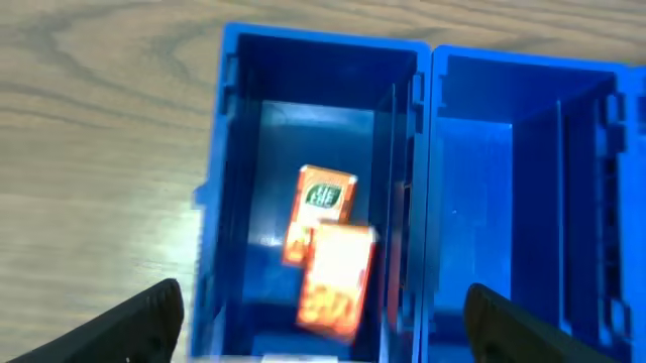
[INFO] side shift to align with the orange box at 341,246: right: 0.9 cm
[INFO] forward reach from fingertips to the orange box at 341,246: 7.1 cm
